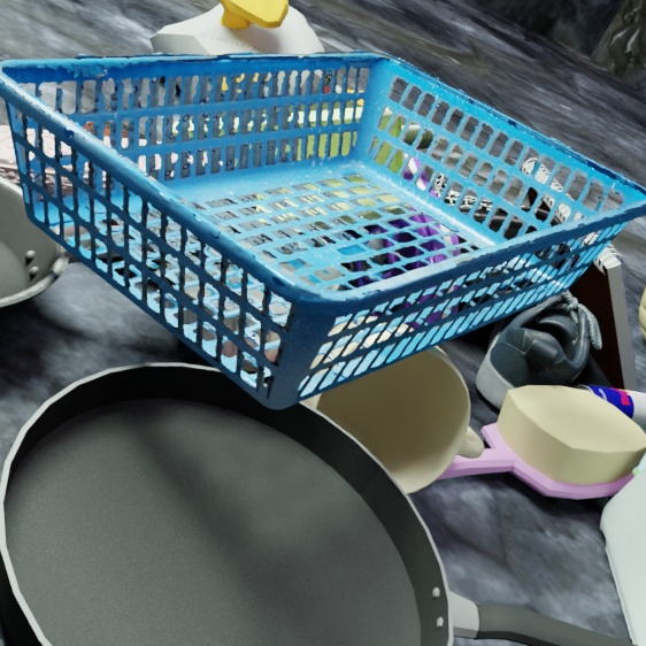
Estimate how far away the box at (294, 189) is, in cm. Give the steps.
Edge pixels: (179, 195), (407, 162)
Actual span across the line of sight: about 18.4 cm
Span in the image = sqrt((407 - 179)^2 + (195 - 162)^2) = 230 px
Focal length: about 1050 px
Distance from the camera = focal length * actual span / span in the image = 1050 * 18.4 / 230 = 84.0 cm
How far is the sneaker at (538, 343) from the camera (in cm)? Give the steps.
Edge pixels: (475, 384), (597, 321)
Actual span across the line of sight: about 12.0 cm
Span in the image = sqrt((597 - 475)^2 + (384 - 321)^2) = 137 px
Distance from the camera = focal length * actual span / span in the image = 1050 * 12.0 / 137 = 92.0 cm
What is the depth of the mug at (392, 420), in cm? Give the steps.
Edge pixels: (305, 405), (441, 349)
Actual span across the line of sight: about 9.2 cm
Span in the image = sqrt((441 - 305)^2 + (405 - 349)^2) = 147 px
Distance from the camera = focal length * actual span / span in the image = 1050 * 9.2 / 147 = 65.7 cm
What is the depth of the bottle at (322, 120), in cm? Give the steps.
Edge pixels: (187, 132), (430, 129)
Actual span across the line of sight: about 21.0 cm
Span in the image = sqrt((430 - 187)^2 + (132 - 129)^2) = 243 px
Distance from the camera = focal length * actual span / span in the image = 1050 * 21.0 / 243 = 90.7 cm
